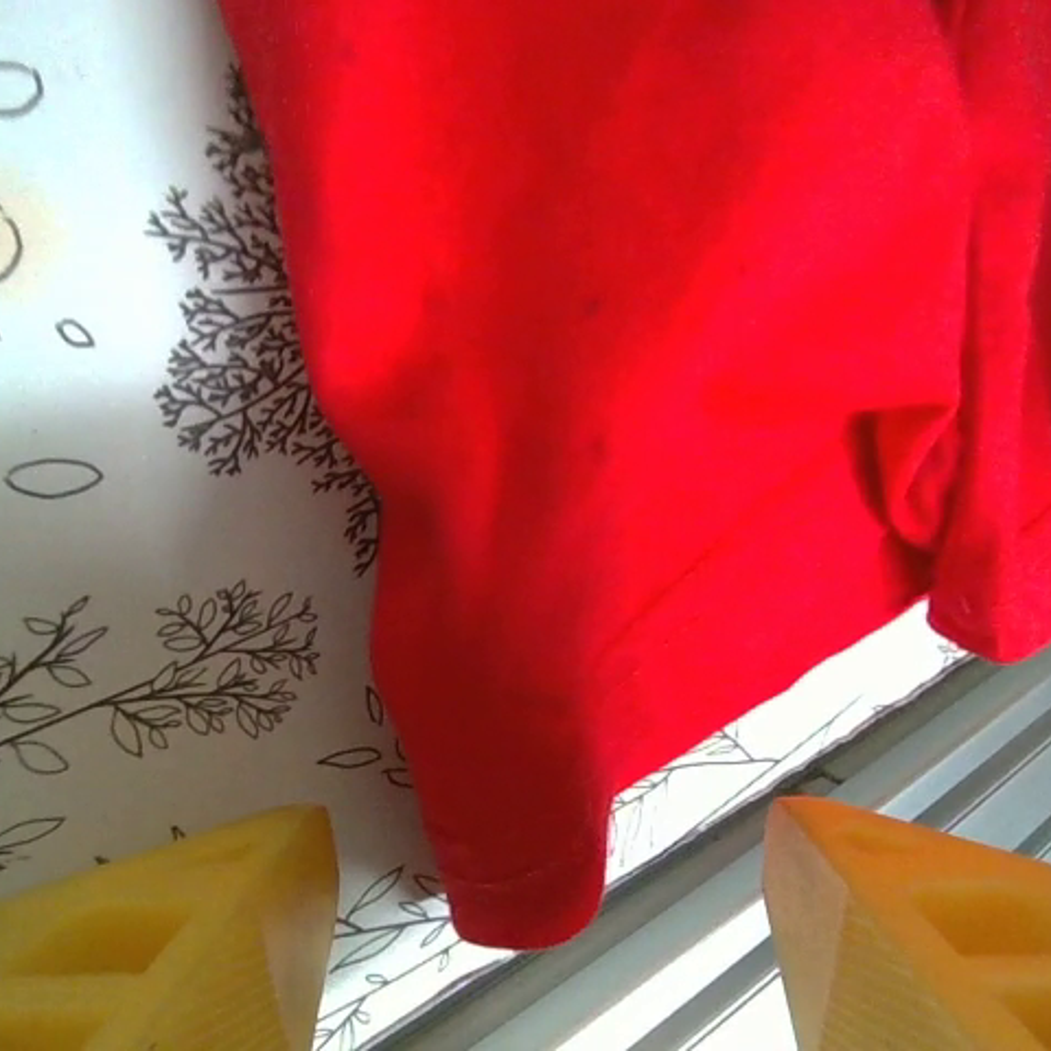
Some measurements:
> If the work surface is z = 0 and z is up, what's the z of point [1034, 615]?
2.1 centimetres
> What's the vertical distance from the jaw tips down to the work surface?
2.1 centimetres
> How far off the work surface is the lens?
9.3 centimetres
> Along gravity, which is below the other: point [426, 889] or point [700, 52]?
point [426, 889]
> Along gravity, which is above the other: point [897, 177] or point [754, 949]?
point [897, 177]
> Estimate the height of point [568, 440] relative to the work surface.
2.0 centimetres
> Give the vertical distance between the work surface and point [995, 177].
2.6 centimetres
